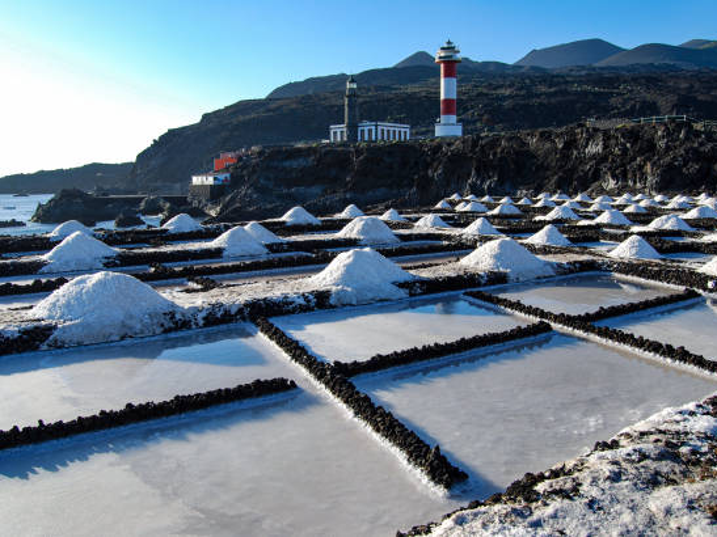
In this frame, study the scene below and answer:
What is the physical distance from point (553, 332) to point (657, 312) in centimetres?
328

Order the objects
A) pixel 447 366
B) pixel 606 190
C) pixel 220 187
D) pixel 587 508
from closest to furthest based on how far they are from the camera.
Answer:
pixel 587 508, pixel 447 366, pixel 606 190, pixel 220 187

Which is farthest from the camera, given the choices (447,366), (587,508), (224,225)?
(224,225)

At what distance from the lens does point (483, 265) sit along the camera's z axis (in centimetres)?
1602

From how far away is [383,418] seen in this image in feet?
22.1

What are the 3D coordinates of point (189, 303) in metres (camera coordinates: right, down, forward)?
(-3.97, 0.81, 12.00)

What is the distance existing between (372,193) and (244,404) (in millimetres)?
57300

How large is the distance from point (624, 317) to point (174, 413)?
9.97 metres

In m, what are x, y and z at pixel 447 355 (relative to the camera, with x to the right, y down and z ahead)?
(1.64, 1.61, 9.51)

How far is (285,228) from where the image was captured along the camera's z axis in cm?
2791

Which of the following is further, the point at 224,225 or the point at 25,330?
the point at 224,225

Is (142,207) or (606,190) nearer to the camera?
(606,190)

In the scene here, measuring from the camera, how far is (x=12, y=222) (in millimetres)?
61082

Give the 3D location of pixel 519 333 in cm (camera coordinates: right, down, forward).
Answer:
(325, 131, 1043)

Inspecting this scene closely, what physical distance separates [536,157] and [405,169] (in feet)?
50.9

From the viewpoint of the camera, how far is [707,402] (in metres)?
6.97

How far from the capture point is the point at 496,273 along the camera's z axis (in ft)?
50.1

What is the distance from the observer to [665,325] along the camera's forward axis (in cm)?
1137

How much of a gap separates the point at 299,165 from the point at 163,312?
202 feet

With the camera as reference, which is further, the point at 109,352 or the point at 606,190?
the point at 606,190

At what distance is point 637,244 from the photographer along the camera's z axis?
1876 cm

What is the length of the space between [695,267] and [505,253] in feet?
19.9

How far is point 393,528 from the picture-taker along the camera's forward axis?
4.88m
